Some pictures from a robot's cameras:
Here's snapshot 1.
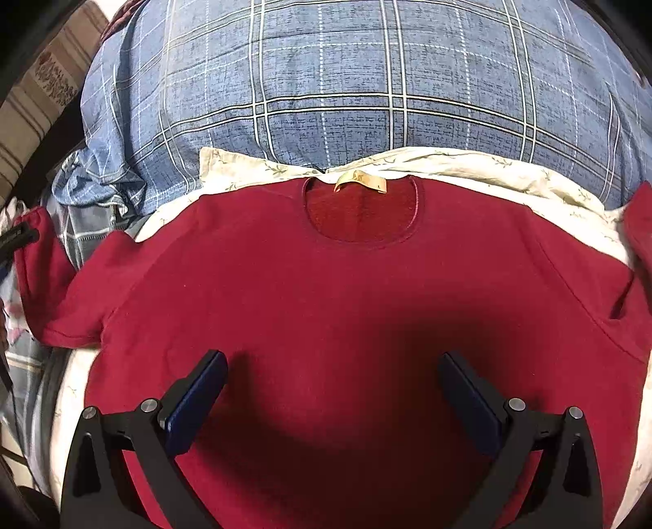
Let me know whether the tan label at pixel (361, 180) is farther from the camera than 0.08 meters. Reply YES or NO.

YES.

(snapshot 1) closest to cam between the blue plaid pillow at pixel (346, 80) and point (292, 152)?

The blue plaid pillow at pixel (346, 80).

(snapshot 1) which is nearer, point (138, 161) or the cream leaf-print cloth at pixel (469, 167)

The cream leaf-print cloth at pixel (469, 167).

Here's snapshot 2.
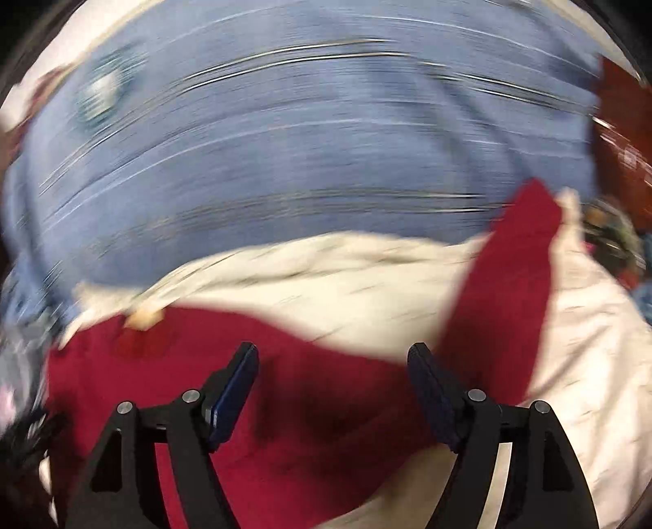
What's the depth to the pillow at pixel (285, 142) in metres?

Roughly 0.204 meters.

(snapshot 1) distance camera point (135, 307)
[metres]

Roughly 0.136 meters.

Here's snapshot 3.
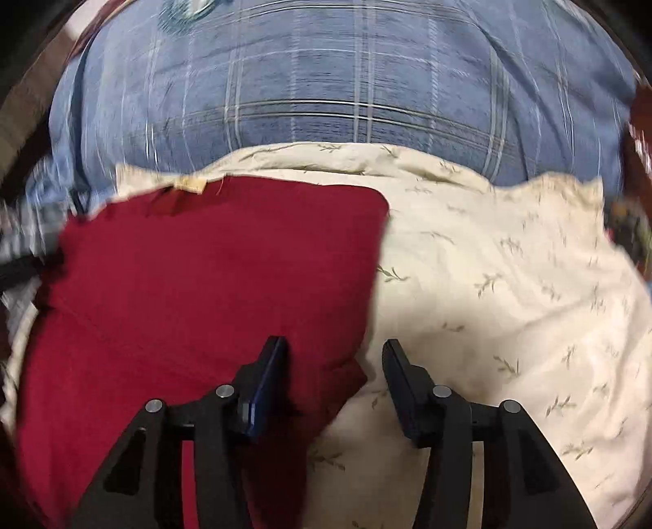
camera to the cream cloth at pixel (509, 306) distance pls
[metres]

Roughly 0.134 meters.

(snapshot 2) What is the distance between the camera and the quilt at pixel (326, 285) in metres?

Roughly 0.238 meters.

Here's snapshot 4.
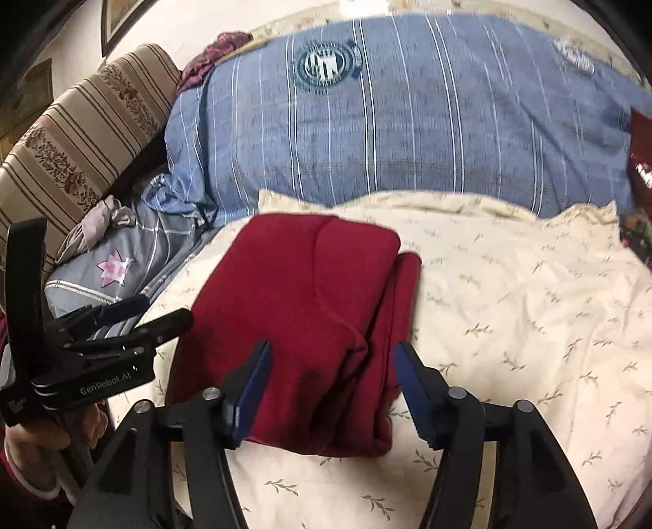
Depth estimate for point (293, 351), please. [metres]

Roughly 0.159 meters.

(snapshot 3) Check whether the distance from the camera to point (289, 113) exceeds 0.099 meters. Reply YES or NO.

YES.

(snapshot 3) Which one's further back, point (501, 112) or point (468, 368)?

Point (501, 112).

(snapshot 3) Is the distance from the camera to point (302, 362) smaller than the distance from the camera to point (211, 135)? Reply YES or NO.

YES.

